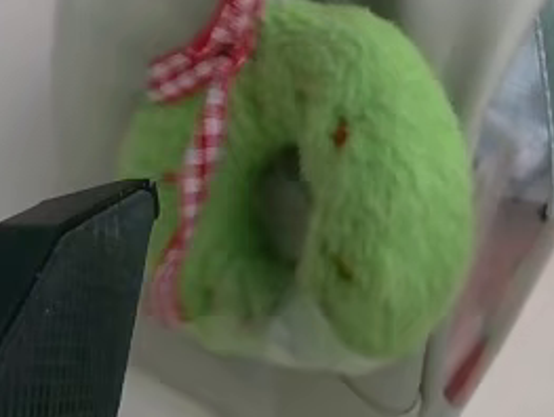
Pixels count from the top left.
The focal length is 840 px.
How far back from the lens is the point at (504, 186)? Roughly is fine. The distance between the lens and the point at (504, 186) is 147 mm.
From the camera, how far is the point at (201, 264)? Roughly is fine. The distance from the camera to the point at (201, 264) is 127 mm.
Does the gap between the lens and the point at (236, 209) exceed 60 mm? yes
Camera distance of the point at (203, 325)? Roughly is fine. Measured from the camera, the point at (203, 325) is 132 mm away.
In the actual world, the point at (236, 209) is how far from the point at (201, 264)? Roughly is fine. The distance from the point at (236, 209) to the point at (201, 264) is 10 mm.
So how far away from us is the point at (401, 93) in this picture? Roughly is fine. The distance between the camera and the point at (401, 93) comes out to 106 mm.
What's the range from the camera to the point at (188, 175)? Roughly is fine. The camera is separated from the point at (188, 175) by 123 mm.
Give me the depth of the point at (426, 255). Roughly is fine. The point at (426, 255) is at a depth of 108 mm.
